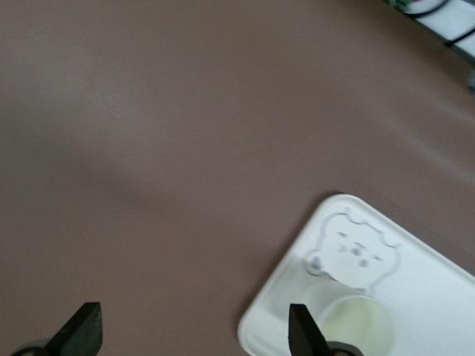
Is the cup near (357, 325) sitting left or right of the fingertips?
Right
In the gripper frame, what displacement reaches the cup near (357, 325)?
171 mm right; 96 mm down; 186 mm forward
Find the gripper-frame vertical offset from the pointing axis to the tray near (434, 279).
49 mm down
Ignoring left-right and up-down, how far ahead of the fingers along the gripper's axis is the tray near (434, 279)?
203 mm
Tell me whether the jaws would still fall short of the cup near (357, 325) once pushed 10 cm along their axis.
Yep
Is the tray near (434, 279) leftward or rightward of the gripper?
Right
